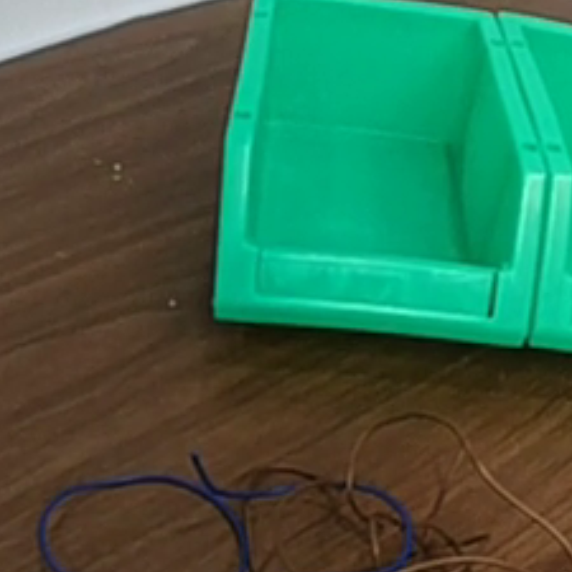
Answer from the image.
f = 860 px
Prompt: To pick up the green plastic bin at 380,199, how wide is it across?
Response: about 118 millimetres

